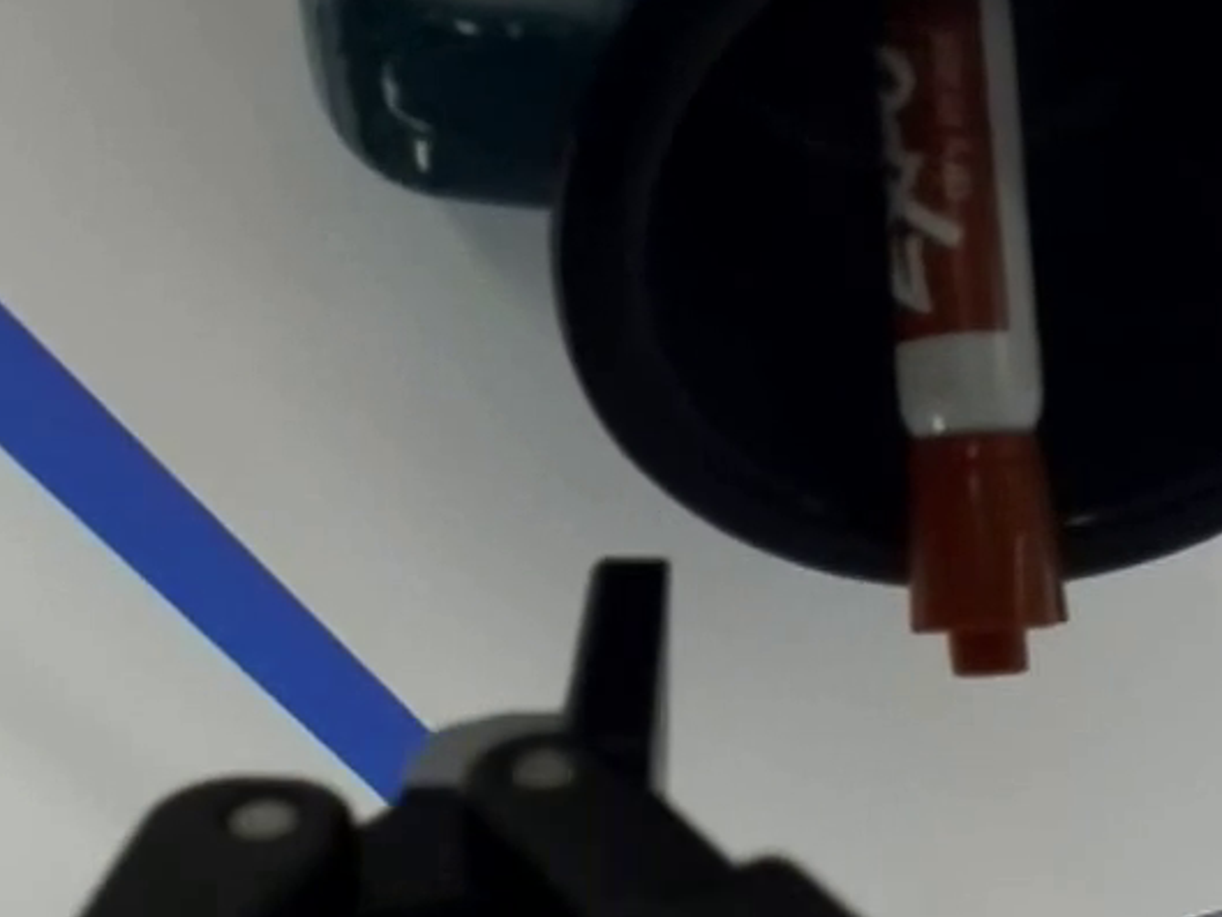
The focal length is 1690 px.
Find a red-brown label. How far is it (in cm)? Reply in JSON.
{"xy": [939, 105], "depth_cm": 19.5}
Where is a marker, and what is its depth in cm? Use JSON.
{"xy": [989, 590], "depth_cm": 19.2}
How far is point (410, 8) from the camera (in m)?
0.17
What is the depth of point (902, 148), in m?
0.20
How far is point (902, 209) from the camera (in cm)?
19.7
